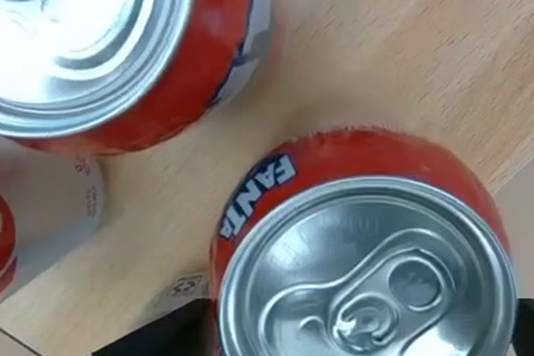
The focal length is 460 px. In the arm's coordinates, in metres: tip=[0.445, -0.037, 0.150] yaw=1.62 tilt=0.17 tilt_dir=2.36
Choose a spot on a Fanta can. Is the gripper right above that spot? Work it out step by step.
Fanta can: pixel (359, 307)
Where the gripper would land: (364, 319)
Error right in the image ≈ -0.006 m
Error up in the image ≈ 0.010 m
Image right, in the arm's axes = (cos(yaw), sin(yaw)) = (cos(1.62), sin(1.62)) = (-0.049, 0.999)
Image up, in the arm's axes = (-sin(yaw), cos(yaw)) = (-0.999, -0.049)
Move = error right × image right + error up × image up = -0.006 × (-0.049, 0.999) + 0.010 × (-0.999, -0.049) = (-0.010, -0.006) m
Target = tip + move = (0.445, -0.037) + (-0.010, -0.006) = (0.435, -0.043) m
Distance to move = √((-0.010)² + (-0.006)²) = 0.012 m
Lined up (within 0.02 m)? 0.012 < 0.02, so yes
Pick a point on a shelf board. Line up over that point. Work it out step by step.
Shelf board: pixel (458, 68)
Where the gripper would land: (364, 319)
Error right in the image ≈ 0.057 m
Error up in the image ≈ 0.069 m
Image right, in the arm's axes = (cos(yaw), sin(yaw)) = (cos(1.62), sin(1.62)) = (-0.049, 0.999)
Image up, in the arm's axes = (-sin(yaw), cos(yaw)) = (-0.999, -0.049)
Move = error right × image right + error up × image up = 0.057 × (-0.049, 0.999) + 0.069 × (-0.999, -0.049) = (-0.072, 0.054) m
Target = tip + move = (0.445, -0.037) + (-0.072, 0.054) = (0.373, 0.017) m
Distance to move = √((-0.072)² + 0.054²) = 0.090 m
Lined up before moving (within 0.02 m)? 0.090 ≥ 0.02, so no
